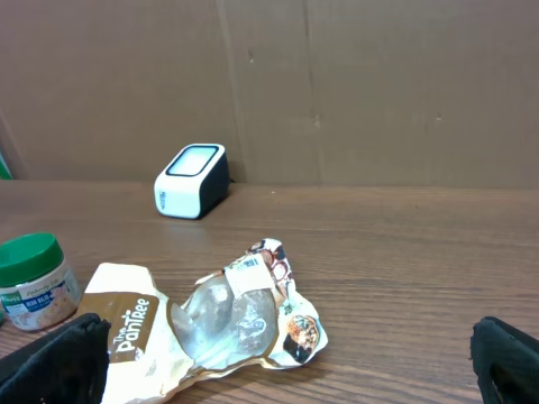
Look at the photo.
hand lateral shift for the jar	Left 27 cm.
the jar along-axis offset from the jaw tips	22 cm.
